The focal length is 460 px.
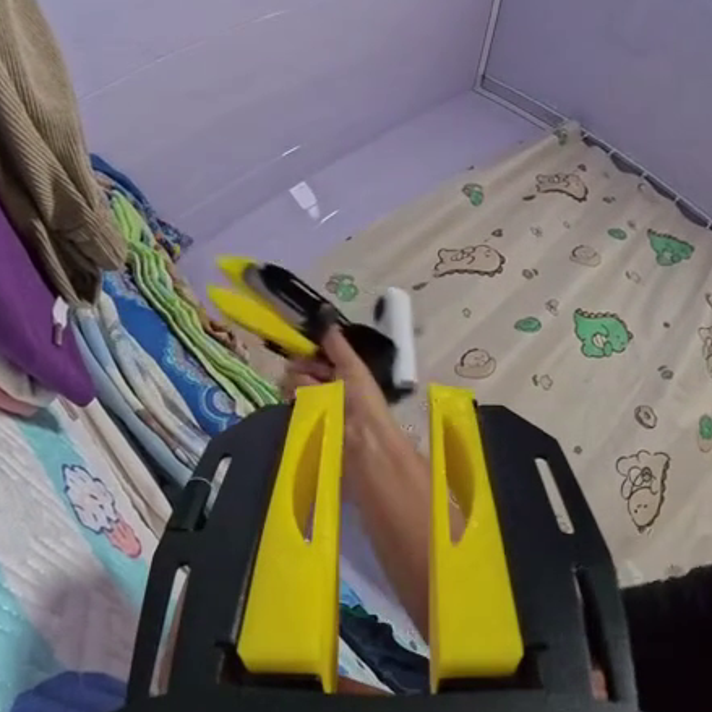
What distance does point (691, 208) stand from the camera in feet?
7.513

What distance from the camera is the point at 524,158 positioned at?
233.8 centimetres

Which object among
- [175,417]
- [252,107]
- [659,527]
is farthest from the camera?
[252,107]

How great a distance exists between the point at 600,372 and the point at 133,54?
7.161 ft

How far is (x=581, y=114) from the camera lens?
2.489 metres

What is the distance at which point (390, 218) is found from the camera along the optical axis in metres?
2.094

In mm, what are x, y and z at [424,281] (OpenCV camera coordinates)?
(290, -325, 1942)

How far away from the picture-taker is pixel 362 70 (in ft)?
7.064

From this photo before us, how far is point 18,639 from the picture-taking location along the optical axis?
5.55 inches

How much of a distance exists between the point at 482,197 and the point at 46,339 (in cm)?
218.8

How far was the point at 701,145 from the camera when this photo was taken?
6.605 feet

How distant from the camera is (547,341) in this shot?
5.805 ft

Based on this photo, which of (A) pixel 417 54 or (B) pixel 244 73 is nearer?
(B) pixel 244 73

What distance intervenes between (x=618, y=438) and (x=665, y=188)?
6.007ft

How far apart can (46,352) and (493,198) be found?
2223 mm

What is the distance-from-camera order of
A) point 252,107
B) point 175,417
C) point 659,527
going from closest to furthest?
point 175,417 → point 659,527 → point 252,107

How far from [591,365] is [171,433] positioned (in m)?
1.676

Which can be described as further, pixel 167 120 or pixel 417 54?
pixel 417 54

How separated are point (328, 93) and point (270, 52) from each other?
0.450 m

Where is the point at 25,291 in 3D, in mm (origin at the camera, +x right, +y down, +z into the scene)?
(-278, -58, 327)

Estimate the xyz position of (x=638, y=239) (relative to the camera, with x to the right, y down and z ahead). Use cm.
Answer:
(148.3, -64.6, 209.9)

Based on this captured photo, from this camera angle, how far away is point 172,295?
1.263 m

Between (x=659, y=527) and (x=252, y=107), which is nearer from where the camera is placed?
(x=659, y=527)
